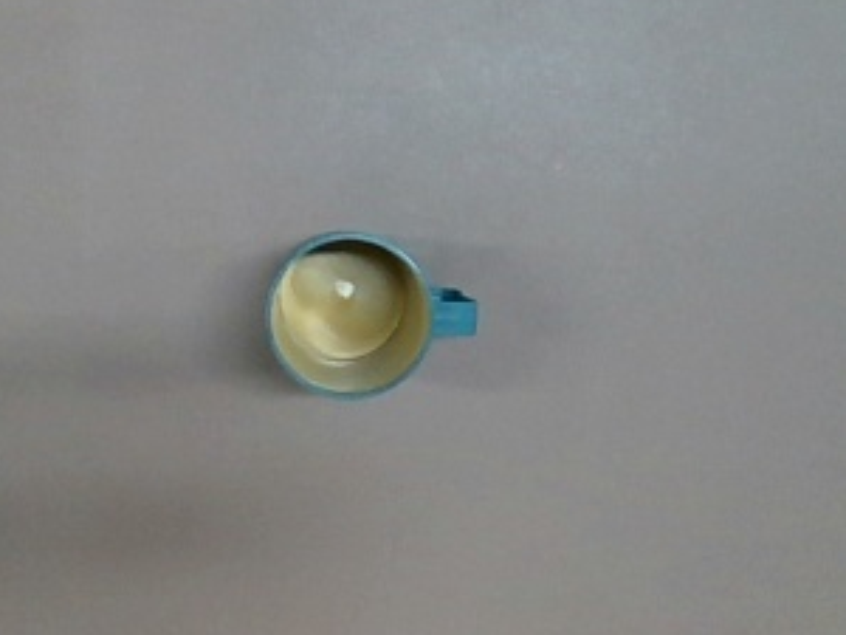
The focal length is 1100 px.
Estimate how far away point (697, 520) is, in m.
0.645
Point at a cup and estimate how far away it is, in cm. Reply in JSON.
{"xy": [356, 314], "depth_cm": 62.6}
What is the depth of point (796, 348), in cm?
62.6
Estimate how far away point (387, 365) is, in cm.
61.0
